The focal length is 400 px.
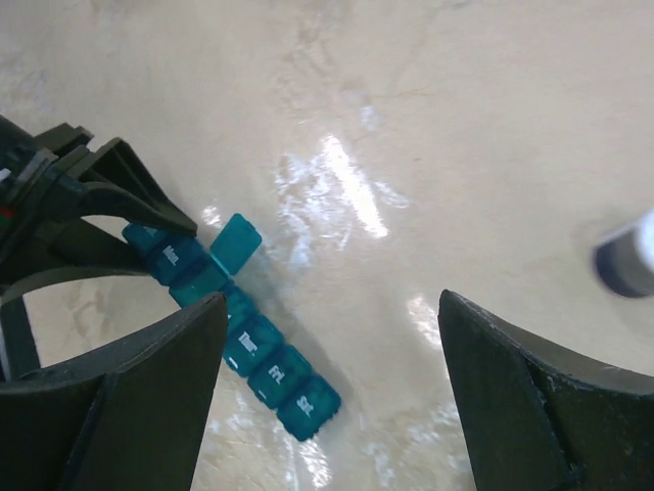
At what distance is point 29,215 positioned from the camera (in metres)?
0.182

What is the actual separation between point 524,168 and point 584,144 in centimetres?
4.9

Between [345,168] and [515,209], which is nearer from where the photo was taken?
[515,209]

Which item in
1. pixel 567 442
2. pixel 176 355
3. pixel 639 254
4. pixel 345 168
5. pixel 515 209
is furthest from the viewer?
pixel 345 168

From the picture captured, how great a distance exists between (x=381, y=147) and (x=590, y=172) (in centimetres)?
16.1

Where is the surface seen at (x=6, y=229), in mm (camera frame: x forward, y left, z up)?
(182, 151, 10)

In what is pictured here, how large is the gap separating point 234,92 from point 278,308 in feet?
0.671

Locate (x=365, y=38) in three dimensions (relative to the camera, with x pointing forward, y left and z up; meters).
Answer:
(0.361, -0.027, 0.193)

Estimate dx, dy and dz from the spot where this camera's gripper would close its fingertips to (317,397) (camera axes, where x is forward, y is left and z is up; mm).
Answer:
(112, 10, -77)

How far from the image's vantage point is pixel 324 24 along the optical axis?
372mm

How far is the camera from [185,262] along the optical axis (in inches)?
11.28

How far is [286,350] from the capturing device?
27.4 cm

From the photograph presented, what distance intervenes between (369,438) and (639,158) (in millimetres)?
289

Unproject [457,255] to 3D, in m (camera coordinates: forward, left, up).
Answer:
(0.304, -0.092, -0.003)

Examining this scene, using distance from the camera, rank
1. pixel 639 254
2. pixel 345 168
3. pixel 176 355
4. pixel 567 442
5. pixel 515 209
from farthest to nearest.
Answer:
1. pixel 345 168
2. pixel 515 209
3. pixel 639 254
4. pixel 176 355
5. pixel 567 442

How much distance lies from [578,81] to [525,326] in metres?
0.204

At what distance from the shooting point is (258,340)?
27.2 centimetres

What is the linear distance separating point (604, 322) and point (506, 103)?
18.3 cm

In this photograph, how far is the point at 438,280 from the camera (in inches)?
11.87

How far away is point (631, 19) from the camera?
0.326m

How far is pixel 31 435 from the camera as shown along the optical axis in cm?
5.5

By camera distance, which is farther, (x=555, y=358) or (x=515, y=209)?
(x=515, y=209)

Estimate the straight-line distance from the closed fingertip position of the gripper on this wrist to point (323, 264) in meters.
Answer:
0.169

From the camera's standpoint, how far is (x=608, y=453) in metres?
0.060

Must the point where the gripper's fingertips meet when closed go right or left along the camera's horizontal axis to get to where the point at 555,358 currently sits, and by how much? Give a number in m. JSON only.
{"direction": "right", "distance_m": 0.050}

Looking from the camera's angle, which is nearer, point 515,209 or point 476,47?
point 515,209

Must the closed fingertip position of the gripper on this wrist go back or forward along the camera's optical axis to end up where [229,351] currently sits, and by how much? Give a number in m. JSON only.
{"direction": "forward", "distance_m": 0.121}
